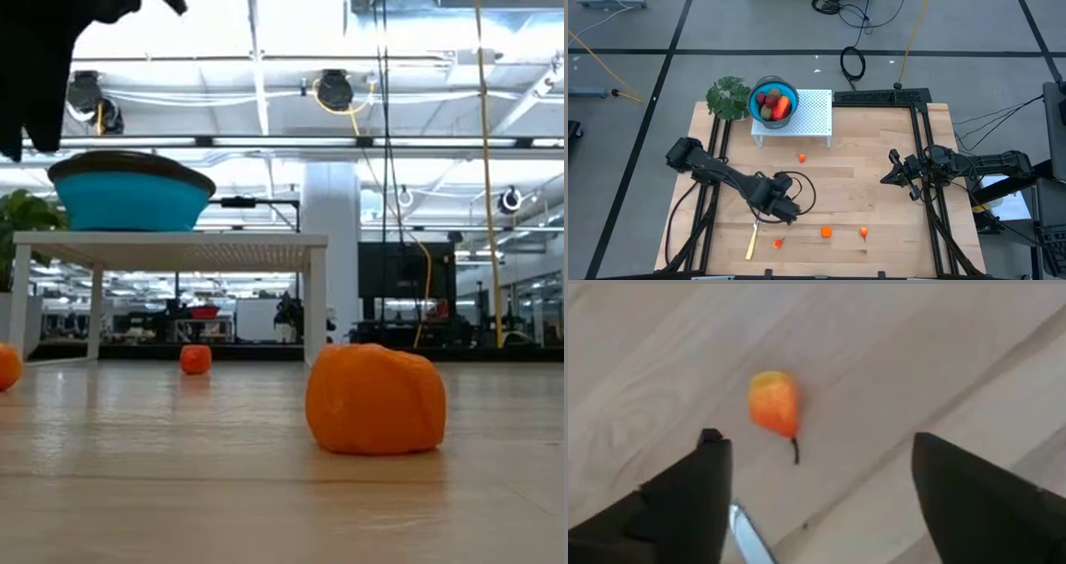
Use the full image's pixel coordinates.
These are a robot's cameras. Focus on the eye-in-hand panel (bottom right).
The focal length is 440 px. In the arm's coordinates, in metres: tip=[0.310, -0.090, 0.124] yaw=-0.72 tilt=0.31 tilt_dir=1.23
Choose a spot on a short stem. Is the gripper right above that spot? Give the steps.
Short stem: at (796, 446)
Going straight down, the gripper lands at: (827, 392)
Error right in the picture ~ -0.017 m
Error up in the picture ~ -0.031 m
Picture right, in the arm's axes = (cos(yaw), sin(yaw)) = (cos(-0.72), sin(-0.72)) = (0.752, -0.659)
Picture up, in the arm's axes = (-sin(yaw), cos(yaw)) = (0.659, 0.752)
Move = error right * picture right + error up * picture up = -0.017 * (0.752, -0.659) + (-0.031) * (0.659, 0.752) = (-0.033, -0.012) m
Goal = tip + move = (0.310, -0.090) + (-0.033, -0.012) = (0.277, -0.102) m
Distance to move = sqrt((-0.033)**2 + (-0.012)**2) = 0.035 m
Lined up (within 0.02 m)? 0.035 >= 0.02, so no
